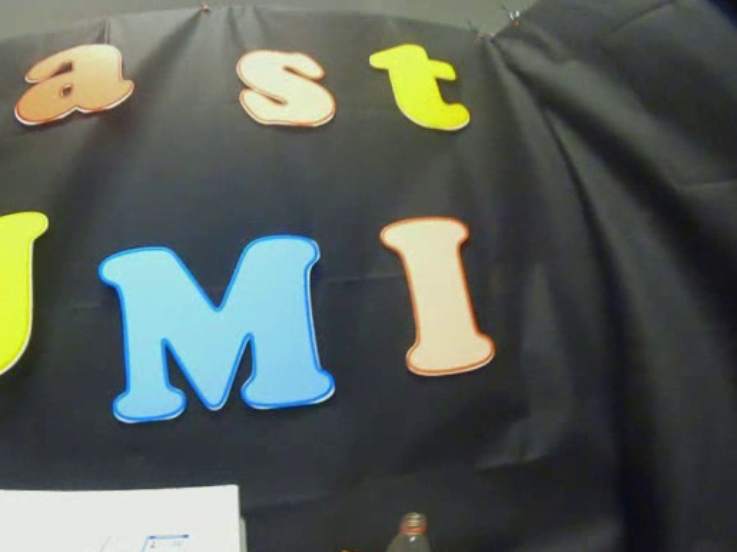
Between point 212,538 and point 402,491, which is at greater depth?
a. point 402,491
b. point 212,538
a
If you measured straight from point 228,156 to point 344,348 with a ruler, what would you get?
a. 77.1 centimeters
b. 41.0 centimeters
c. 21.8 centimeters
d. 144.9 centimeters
b
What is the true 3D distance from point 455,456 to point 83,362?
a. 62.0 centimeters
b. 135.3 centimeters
a
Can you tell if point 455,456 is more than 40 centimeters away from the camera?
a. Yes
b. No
a
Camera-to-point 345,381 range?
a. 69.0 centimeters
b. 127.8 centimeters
a
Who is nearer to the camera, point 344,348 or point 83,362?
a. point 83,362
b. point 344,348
a
